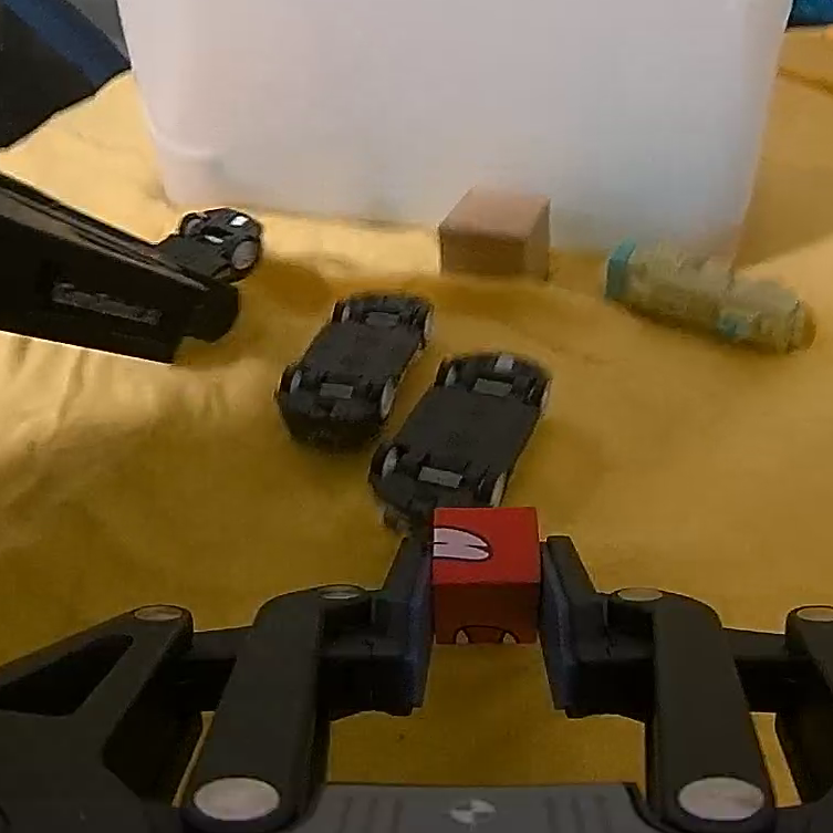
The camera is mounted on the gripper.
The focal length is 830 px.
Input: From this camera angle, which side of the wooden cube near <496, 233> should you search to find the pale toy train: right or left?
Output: Right.
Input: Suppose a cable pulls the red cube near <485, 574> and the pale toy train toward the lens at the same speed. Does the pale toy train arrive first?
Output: No.
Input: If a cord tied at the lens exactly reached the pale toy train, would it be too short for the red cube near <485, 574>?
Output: No.
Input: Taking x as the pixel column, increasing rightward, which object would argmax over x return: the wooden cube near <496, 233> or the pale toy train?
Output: The pale toy train.
